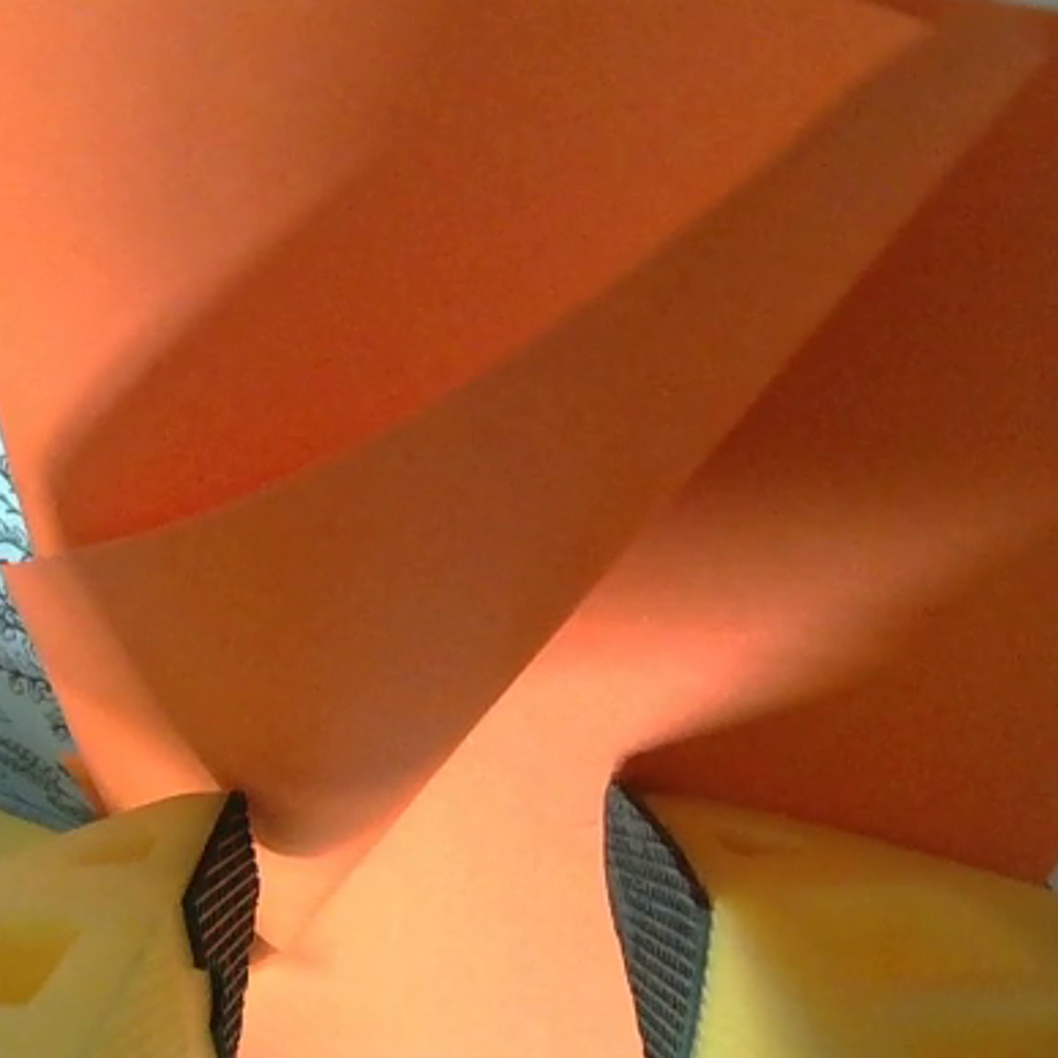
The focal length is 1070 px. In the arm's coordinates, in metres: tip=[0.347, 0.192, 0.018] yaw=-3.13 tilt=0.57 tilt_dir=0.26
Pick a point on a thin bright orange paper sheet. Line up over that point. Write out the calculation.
Thin bright orange paper sheet: at (552, 361)
Where the gripper would land: (486, 775)
Offset right in the picture ≈ 0.006 m
Offset up in the picture ≈ 0.047 m
Picture right, in the arm's axes = (cos(yaw), sin(yaw)) = (cos(-3.13), sin(-3.13)) = (-1.000, -0.012)
Picture up, in the arm's axes = (-sin(yaw), cos(yaw)) = (0.012, -1.000)
Move = offset right · picture right + offset up · picture up = 0.006 · (-1.000, -0.012) + 0.047 · (0.012, -1.000) = (-0.005, -0.047) m
New position = tip + move = (0.347, 0.192) + (-0.005, -0.047) = (0.342, 0.145) m
Length of the move = √((-0.005)² + (-0.047)²) = 0.047 m
Lined up to begin with (within 0.02 m)? 0.047 ≥ 0.02, so no
